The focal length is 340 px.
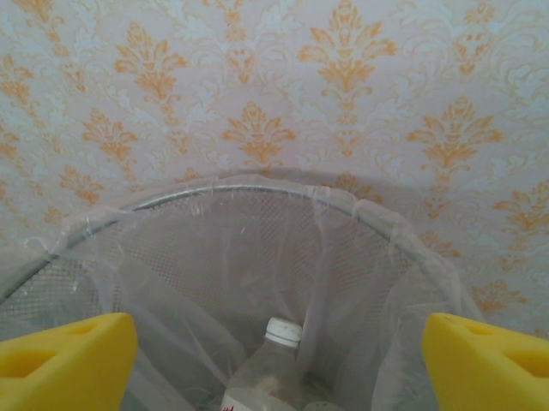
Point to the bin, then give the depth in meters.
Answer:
(214,193), 0.247 meters

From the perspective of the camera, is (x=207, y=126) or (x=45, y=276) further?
(x=207, y=126)

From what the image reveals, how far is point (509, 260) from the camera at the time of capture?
0.295 metres

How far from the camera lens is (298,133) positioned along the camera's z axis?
256 millimetres

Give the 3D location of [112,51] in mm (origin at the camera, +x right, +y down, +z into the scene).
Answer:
(-121, -111, 244)

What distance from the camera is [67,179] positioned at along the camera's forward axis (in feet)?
1.183

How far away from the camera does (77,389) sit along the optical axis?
2.66 inches

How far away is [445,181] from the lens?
0.837 ft

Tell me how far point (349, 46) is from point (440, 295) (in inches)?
5.97

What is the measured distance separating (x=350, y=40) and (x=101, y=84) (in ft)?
0.641

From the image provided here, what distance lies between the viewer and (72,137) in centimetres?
31.5

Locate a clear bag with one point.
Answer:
(361, 257)

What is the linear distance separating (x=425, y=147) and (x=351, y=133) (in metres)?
0.054

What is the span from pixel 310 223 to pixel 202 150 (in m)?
0.118

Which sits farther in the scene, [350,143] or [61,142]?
[61,142]

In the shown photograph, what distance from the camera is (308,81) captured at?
0.743 feet

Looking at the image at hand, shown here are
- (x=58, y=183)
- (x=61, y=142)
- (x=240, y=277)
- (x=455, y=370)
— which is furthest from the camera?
(x=58, y=183)

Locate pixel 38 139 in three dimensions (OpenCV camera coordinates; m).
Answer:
(-0.237, -0.062, 0.328)

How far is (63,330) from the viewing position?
0.078 m
